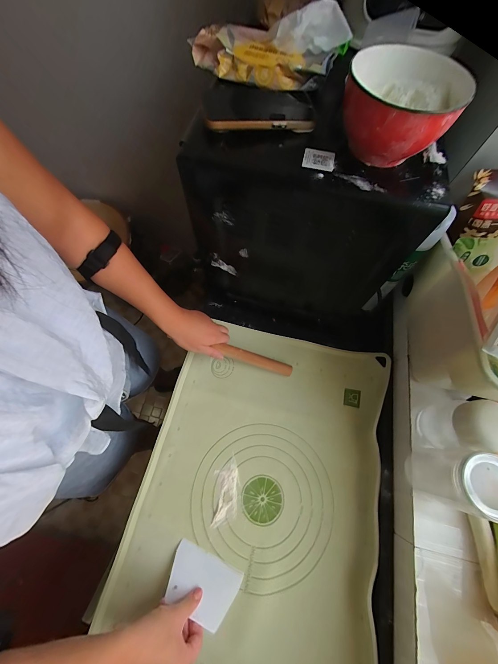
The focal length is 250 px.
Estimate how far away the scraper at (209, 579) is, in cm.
40.7
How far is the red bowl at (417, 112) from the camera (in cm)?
28.3
